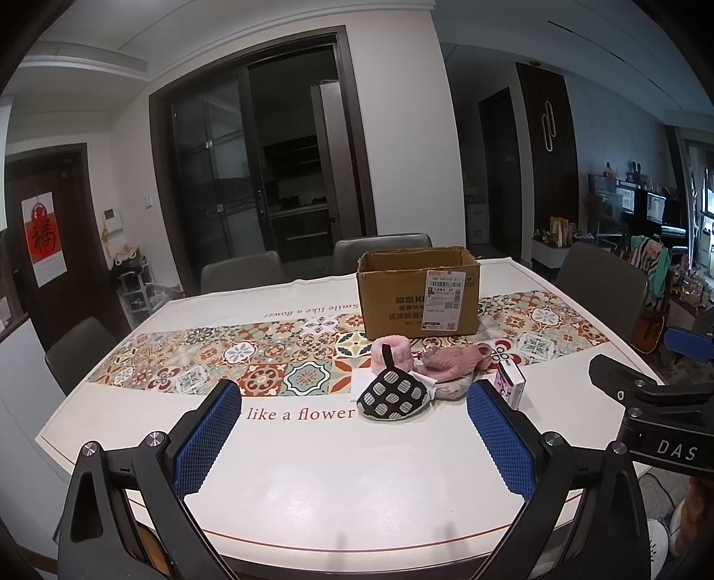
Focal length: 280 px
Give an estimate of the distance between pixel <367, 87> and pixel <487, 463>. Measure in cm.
182.6 cm.

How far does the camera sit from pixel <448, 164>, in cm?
148.4 cm.

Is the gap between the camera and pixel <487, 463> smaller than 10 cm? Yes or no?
No.

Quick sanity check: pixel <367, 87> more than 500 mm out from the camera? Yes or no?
Yes.

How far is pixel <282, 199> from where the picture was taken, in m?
3.735 m.

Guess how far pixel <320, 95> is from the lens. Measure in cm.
150.3 cm.

